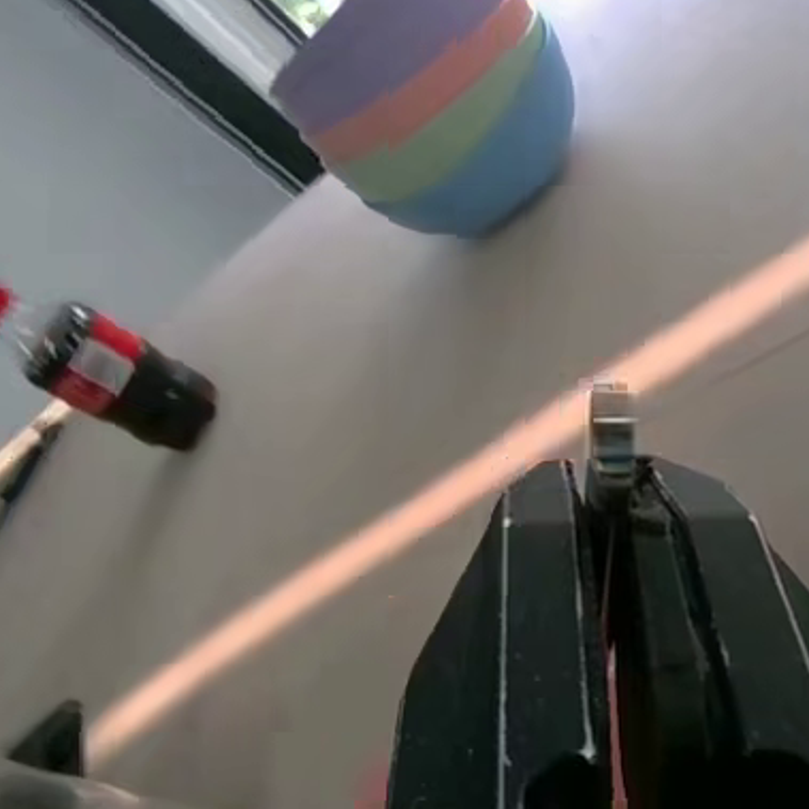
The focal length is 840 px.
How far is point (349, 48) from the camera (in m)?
0.35
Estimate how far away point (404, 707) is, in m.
0.06
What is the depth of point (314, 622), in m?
0.36
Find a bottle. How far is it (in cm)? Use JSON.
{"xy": [77, 351], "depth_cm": 49.3}
